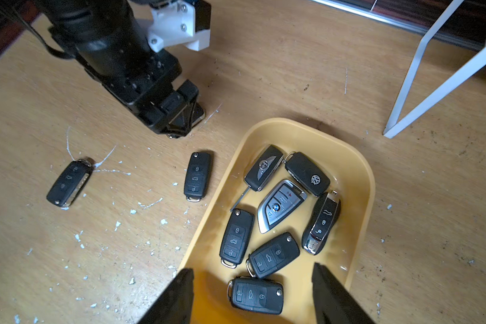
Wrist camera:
(1) How wide is the silver BMW key near (287, 196) from the gripper's point of view?
A. 3.7 centimeters
B. 1.7 centimeters
Solution: A.
(2) what depth is the black VW key near (241, 220) at
A. 26.9 centimeters
B. 12.3 centimeters
Solution: A.
(3) How long do you think the silver BMW key near (287, 196) is?
A. 7.3 centimeters
B. 4.0 centimeters
Solution: A.
(4) Before I go further, how long is the car key near (279, 251)?
A. 7.1 centimeters
B. 4.2 centimeters
Solution: A.
(5) How far is the car key near (279, 251) located from the black VW key near (241, 220)?
A. 6.0 centimeters
B. 4.2 centimeters
Solution: A.
(6) the depth at the car key near (279, 251)?
A. 47.0 centimeters
B. 25.5 centimeters
C. 86.7 centimeters
Solution: B.
